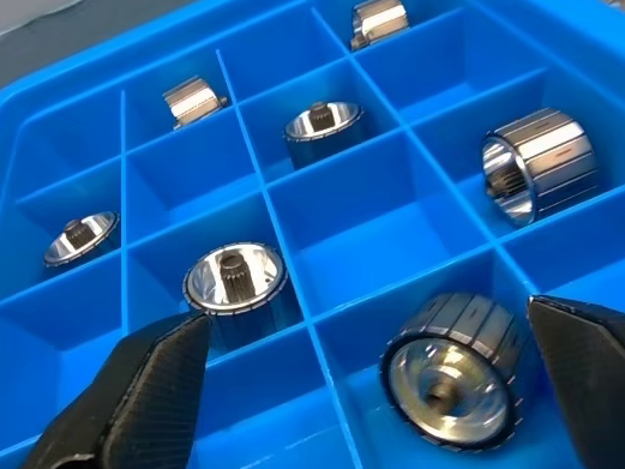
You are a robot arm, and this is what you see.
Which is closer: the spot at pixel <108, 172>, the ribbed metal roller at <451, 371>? the ribbed metal roller at <451, 371>
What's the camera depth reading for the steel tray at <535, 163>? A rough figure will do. roughly 14 centimetres
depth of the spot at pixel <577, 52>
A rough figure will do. roughly 14 centimetres
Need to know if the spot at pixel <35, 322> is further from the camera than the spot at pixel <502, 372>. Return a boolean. true
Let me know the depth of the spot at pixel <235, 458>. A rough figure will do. roughly 14 centimetres
